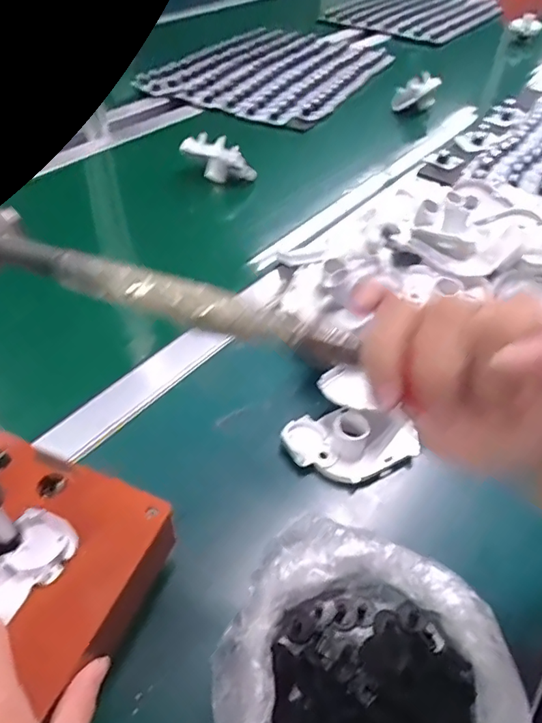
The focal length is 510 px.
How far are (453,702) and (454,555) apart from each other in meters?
0.111

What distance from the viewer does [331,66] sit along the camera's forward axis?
1.005m

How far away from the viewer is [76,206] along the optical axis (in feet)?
3.034

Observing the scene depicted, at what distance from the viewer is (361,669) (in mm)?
315

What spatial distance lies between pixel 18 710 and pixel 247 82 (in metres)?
0.950

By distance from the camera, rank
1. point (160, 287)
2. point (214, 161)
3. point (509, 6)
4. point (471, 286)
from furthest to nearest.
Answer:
point (509, 6) → point (214, 161) → point (471, 286) → point (160, 287)

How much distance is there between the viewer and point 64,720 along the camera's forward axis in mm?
235

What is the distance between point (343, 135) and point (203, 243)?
0.329 metres

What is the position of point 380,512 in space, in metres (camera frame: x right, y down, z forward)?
(0.085, 0.118, 0.401)

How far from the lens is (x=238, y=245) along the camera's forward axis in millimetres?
1018

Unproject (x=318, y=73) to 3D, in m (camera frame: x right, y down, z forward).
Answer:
(0.089, -0.543, 0.968)

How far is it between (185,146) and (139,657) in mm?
610

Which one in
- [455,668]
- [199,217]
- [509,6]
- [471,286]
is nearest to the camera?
[455,668]

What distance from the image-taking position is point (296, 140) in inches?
34.42

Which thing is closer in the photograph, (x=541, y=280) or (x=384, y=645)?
(x=384, y=645)

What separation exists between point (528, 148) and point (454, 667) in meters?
0.746

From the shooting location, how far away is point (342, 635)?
0.332m

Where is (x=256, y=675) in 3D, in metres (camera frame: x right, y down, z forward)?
(-0.008, 0.176, 0.288)

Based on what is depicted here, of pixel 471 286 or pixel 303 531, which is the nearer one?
pixel 303 531

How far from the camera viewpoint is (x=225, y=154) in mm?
690

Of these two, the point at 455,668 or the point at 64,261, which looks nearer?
the point at 64,261

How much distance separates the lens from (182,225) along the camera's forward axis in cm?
98.9

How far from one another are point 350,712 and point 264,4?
148.4cm
